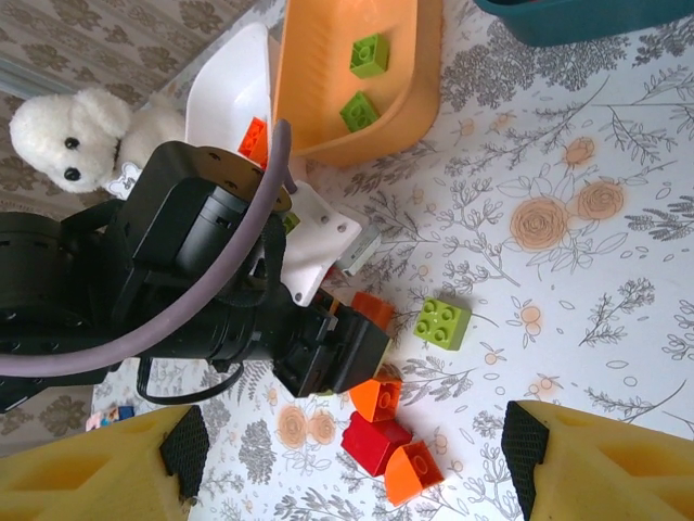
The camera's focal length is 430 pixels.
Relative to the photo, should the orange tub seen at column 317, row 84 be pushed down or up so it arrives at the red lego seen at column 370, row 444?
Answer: Down
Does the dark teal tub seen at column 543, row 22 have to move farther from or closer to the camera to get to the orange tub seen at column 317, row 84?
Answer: Farther
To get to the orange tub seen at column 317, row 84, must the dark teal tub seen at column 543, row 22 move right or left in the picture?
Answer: Left
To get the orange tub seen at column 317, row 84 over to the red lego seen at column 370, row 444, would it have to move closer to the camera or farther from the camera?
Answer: Closer
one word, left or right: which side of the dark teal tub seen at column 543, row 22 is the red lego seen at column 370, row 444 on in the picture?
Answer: Left
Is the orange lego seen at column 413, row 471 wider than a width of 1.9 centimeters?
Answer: Yes
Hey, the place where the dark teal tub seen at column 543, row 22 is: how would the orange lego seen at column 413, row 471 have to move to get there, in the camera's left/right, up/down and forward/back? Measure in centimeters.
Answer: 8.5 centimeters to the right / 30.5 centimeters up / 1.4 centimeters back
